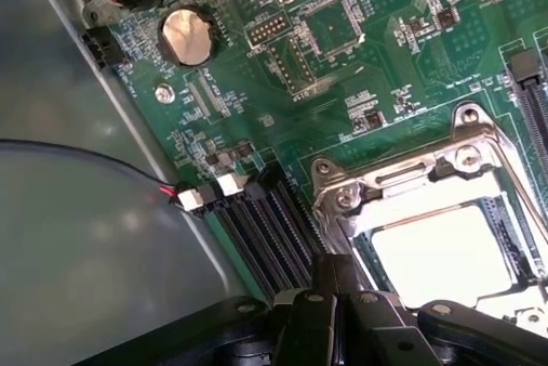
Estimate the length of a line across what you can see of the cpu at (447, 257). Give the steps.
Real size ≈ 4.3 cm
Edge pixels: (391, 282), (494, 238)
Apparent size = √((494 - 391)² + (282 - 238)²) = 112 px
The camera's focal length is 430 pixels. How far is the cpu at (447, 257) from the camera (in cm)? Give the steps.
Depth = focal length · real size / apparent size = 430 · 4.3 / 112 = 16.5 cm
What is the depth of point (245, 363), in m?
0.10
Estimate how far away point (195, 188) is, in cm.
16.8
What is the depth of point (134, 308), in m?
0.15
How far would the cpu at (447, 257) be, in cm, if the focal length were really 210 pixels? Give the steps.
Depth = focal length · real size / apparent size = 210 · 4.3 / 112 = 8.1 cm
